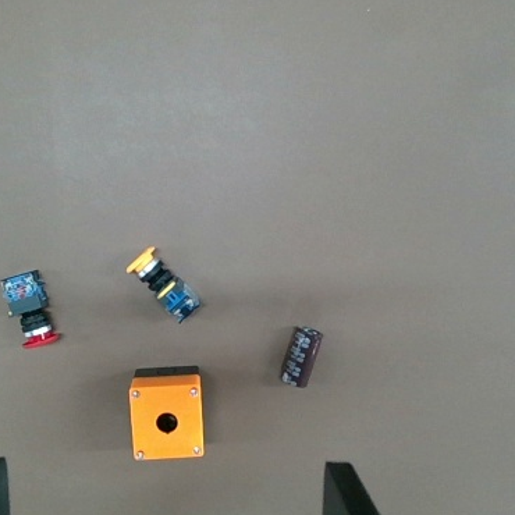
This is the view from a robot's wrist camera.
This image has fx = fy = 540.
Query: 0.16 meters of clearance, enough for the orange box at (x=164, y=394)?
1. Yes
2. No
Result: 1.
